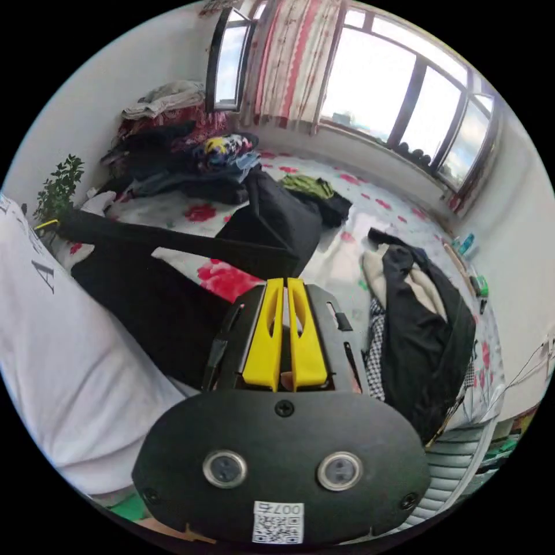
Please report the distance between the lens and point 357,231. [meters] 0.676 m.
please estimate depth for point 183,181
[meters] 0.610 m.
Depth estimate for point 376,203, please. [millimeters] 935 mm.
